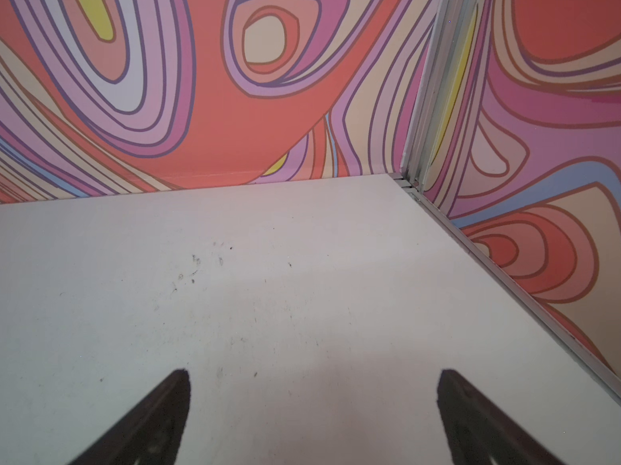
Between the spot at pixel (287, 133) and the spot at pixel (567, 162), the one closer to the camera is the spot at pixel (567, 162).
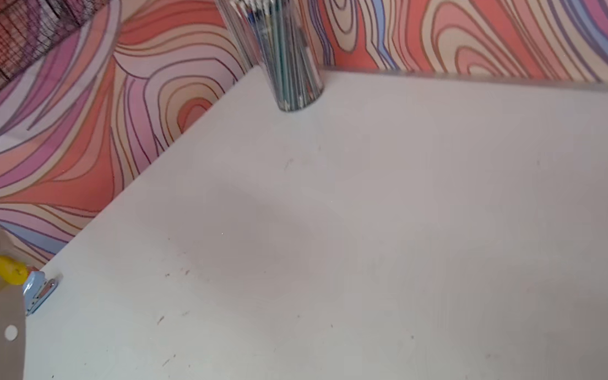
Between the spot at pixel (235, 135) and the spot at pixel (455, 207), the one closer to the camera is the spot at pixel (455, 207).
